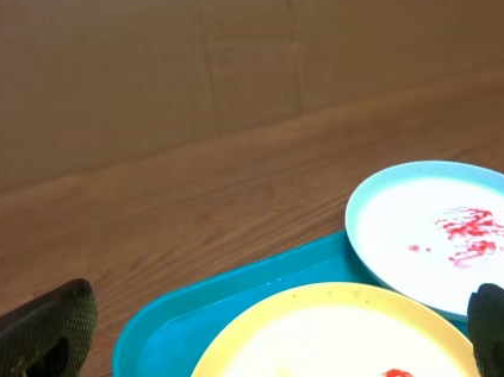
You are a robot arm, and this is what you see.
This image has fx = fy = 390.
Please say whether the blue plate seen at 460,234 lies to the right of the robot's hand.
yes
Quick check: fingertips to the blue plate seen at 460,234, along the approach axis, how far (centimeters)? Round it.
Only counting the approach direction, the blue plate seen at 460,234 is forward of the fingertip plane by 21cm.
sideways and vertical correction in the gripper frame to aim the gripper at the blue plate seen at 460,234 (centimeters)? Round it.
Aligning the claw with the blue plate seen at 460,234 in the gripper's frame takes 16cm to the right and 14cm down.
